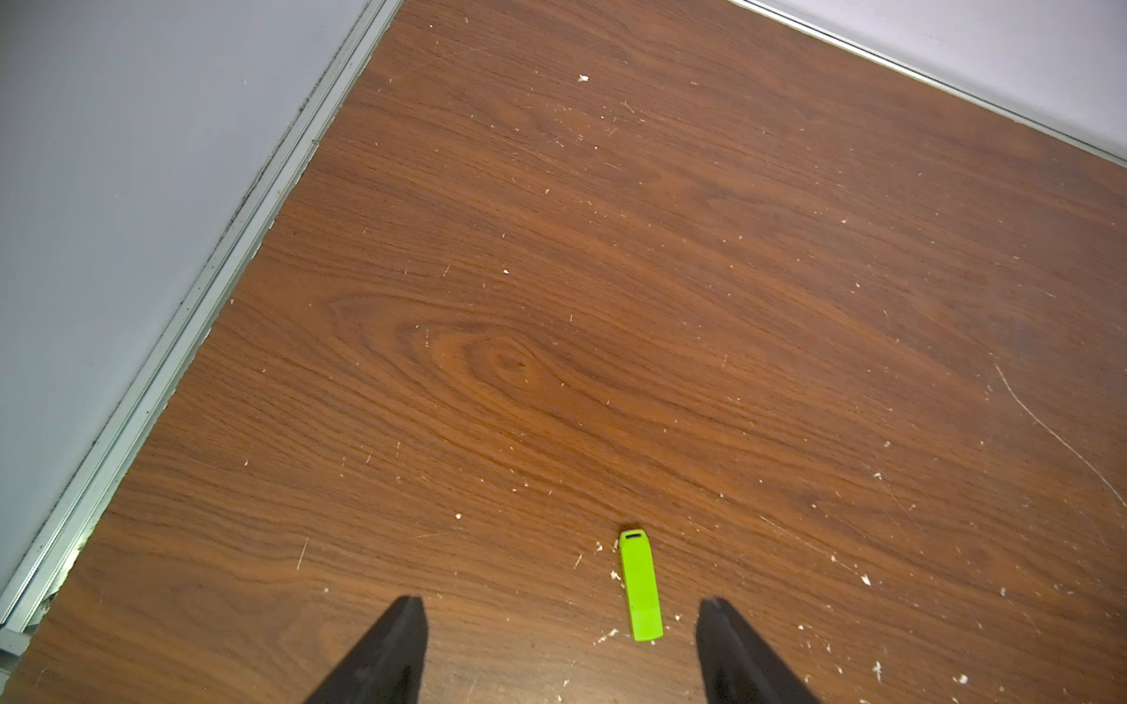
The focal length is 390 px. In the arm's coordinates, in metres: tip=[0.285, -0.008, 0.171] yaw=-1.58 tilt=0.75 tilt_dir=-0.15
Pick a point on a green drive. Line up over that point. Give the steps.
Green drive: at (639, 585)
Where the gripper would land: (531, 530)
Gap right in the picture ≈ 0.064 m
Gap up in the picture ≈ -0.028 m
Picture right, in the arm's axes = (cos(yaw), sin(yaw)) = (cos(-1.58), sin(-1.58)) = (-0.009, -1.000)
Picture up, in the arm's axes = (-sin(yaw), cos(yaw)) = (1.000, -0.009)
Move = gap right × picture right + gap up × picture up = 0.064 × (-0.009, -1.000) + (-0.028) × (1.000, -0.009) = (-0.029, -0.064) m
Target = tip + move = (0.285, -0.008) + (-0.029, -0.064) = (0.256, -0.072) m
Distance to move = √((-0.029)² + (-0.064)²) = 0.070 m
Lined up before moving (within 0.02 m)? 0.070 ≥ 0.02, so no
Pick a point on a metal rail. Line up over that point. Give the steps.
Metal rail: at (152, 377)
Where the gripper would land: (531, 530)
Gap right in the picture ≈ -0.248 m
Gap up in the picture ≈ 0.089 m
Picture right, in the arm's axes = (cos(yaw), sin(yaw)) = (cos(-1.58), sin(-1.58)) = (-0.009, -1.000)
Picture up, in the arm's axes = (-sin(yaw), cos(yaw)) = (1.000, -0.009)
Move = gap right × picture right + gap up × picture up = -0.248 × (-0.009, -1.000) + 0.089 × (1.000, -0.009) = (0.091, 0.247) m
Target = tip + move = (0.285, -0.008) + (0.091, 0.247) = (0.376, 0.239) m
Distance to move = √(0.091² + 0.247²) = 0.263 m
Lined up before moving (within 0.02 m)? 0.263 ≥ 0.02, so no
